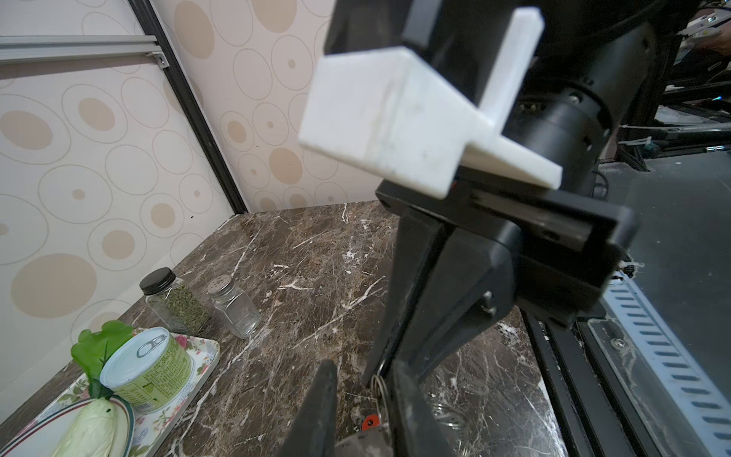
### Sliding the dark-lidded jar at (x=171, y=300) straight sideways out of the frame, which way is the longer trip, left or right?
right

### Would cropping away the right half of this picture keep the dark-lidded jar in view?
yes

